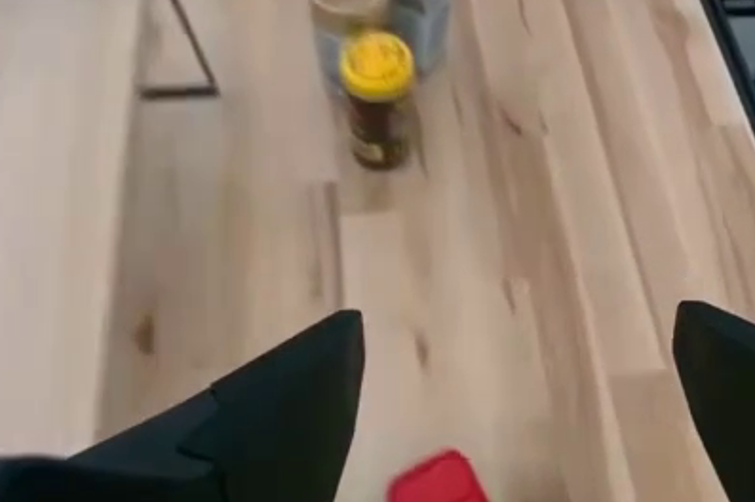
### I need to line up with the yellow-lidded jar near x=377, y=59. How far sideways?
0.069 metres left.

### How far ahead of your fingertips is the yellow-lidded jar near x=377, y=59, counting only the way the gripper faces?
0.321 metres.

